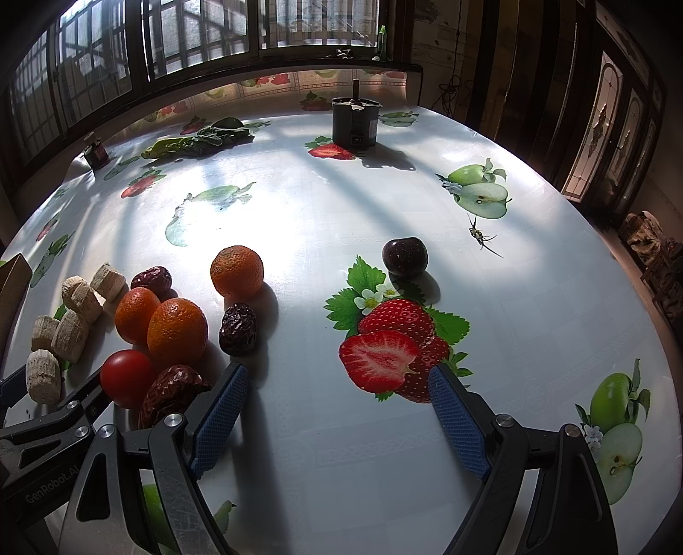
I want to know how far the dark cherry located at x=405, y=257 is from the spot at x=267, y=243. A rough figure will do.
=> My estimate is 9 centimetres.
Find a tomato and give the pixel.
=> x=127, y=378
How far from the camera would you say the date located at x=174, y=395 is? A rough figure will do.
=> I'd say 9 centimetres.
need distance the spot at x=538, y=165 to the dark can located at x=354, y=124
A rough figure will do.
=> Close to 133 centimetres.
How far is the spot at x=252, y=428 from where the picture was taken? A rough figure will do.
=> The camera is 10 centimetres from the spot at x=252, y=428.
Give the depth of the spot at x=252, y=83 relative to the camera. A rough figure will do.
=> Roughly 41 centimetres from the viewpoint.
